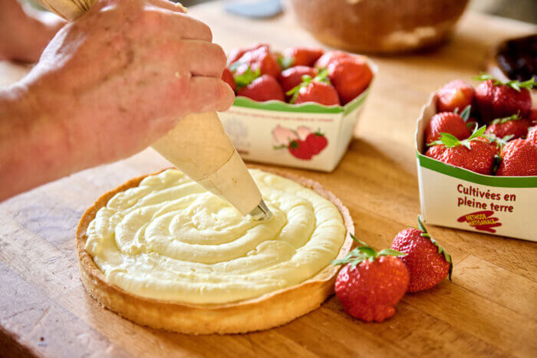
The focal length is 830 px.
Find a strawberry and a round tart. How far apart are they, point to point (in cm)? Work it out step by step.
Strawberry: at (370, 282), depth ≈ 51.6 cm
Round tart: at (207, 256), depth ≈ 55.1 cm
Gap across the image ≈ 10.5 cm
Depth gap = 55.1 - 51.6 = 3.5 cm
Distance = √(gap across the image² + depth gap²) = √(10.5² + 3.5²) = 11.1 cm
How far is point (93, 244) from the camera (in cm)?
56.3
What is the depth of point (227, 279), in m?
0.531
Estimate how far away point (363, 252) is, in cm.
52.3
